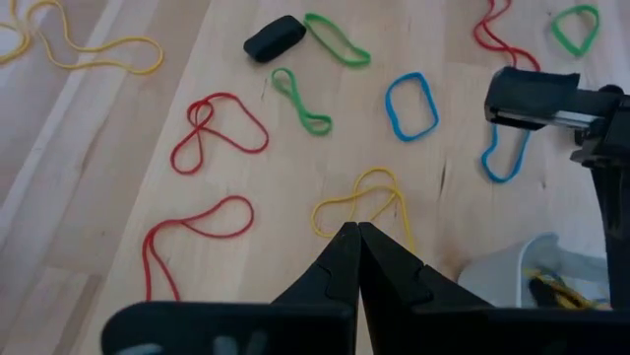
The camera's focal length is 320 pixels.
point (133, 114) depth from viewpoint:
26.6 cm
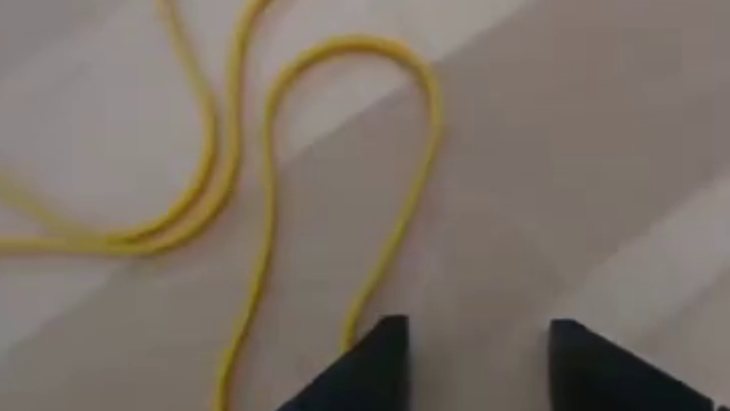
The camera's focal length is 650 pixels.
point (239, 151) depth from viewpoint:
11.4 cm
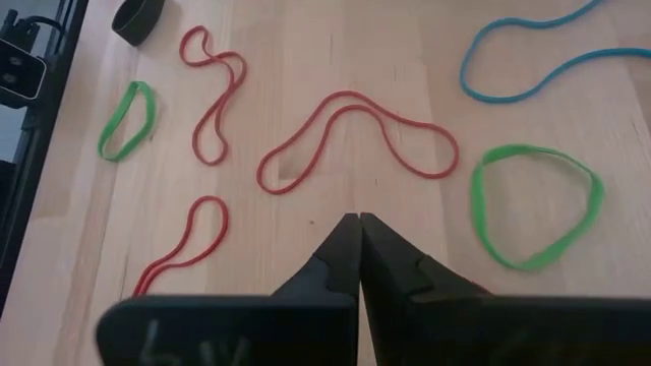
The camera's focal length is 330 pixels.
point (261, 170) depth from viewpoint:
21.2 cm
